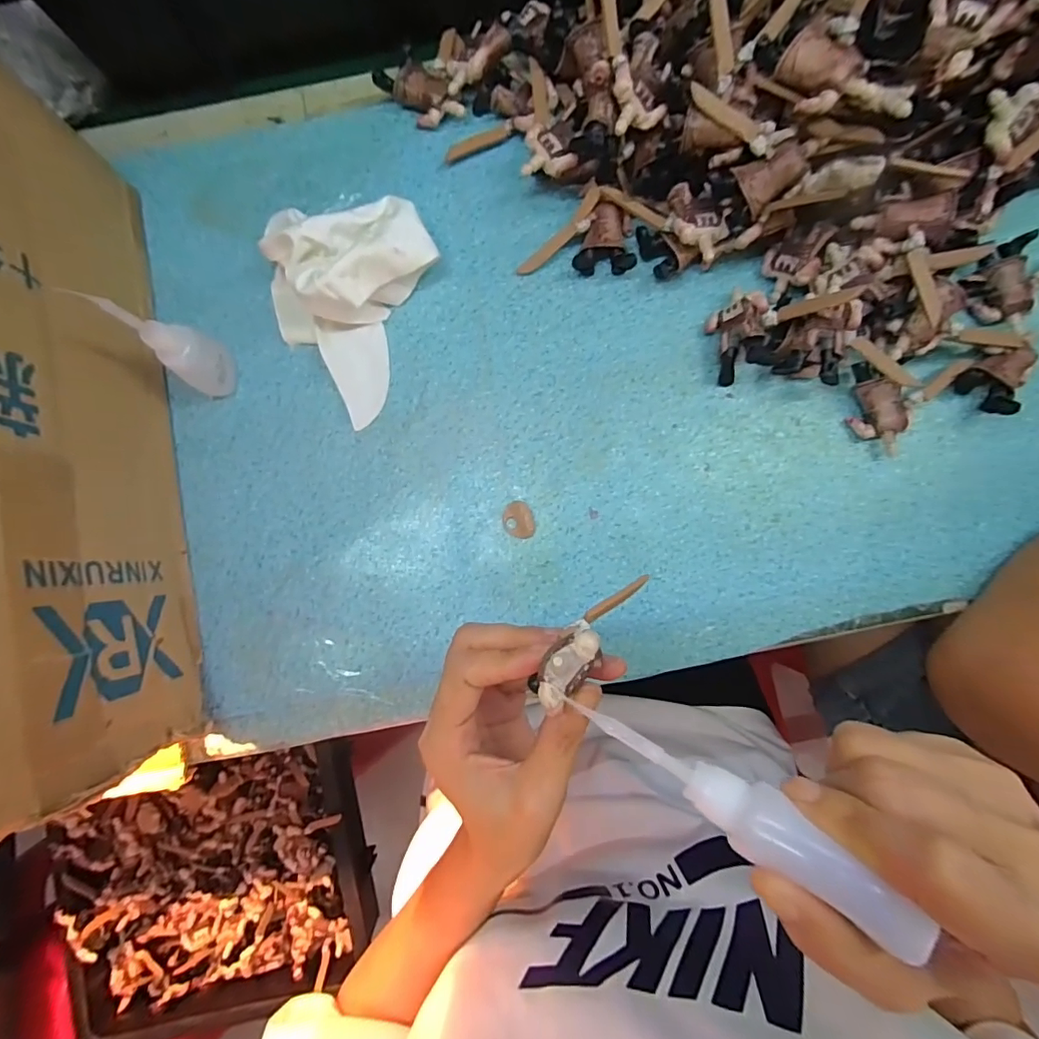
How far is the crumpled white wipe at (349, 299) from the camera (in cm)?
31.7
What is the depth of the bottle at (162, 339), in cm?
28.7
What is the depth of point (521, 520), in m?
0.319
